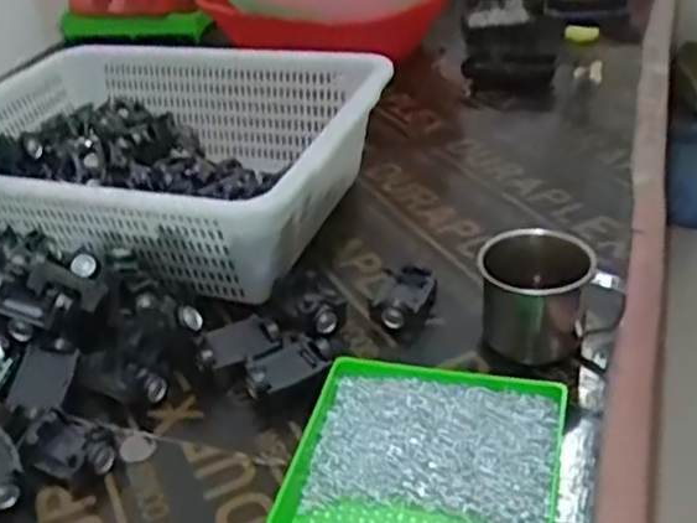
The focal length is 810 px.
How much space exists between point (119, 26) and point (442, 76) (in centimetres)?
58.8

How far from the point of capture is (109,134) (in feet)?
2.674

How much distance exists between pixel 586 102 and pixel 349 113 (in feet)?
1.398

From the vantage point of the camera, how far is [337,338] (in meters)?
0.632

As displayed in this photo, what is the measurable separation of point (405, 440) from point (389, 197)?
1.114 ft

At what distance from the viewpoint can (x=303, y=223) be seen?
0.679 meters

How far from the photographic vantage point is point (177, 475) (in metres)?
0.525

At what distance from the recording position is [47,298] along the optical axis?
1.878 ft

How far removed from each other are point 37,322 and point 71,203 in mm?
112

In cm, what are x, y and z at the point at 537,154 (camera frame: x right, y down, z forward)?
(20.9, -11.8, 91.2)

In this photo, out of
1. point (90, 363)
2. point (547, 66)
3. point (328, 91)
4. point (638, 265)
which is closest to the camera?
point (90, 363)

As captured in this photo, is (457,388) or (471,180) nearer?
(457,388)

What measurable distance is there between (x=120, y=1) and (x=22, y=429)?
0.942 meters

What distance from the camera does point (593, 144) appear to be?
0.864m

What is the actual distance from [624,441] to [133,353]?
0.347 meters

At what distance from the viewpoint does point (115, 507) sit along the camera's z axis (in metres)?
0.506

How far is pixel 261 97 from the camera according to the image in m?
0.857

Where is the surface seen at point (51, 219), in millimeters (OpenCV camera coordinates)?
(-247, -35, 668)

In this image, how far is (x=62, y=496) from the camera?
519 mm

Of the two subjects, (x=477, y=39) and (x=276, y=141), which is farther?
(x=477, y=39)

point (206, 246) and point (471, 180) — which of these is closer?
point (206, 246)

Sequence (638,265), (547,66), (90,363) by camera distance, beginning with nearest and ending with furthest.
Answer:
(90,363) < (638,265) < (547,66)

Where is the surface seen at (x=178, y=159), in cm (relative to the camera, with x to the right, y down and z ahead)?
(-17.0, -10.3, 81.2)
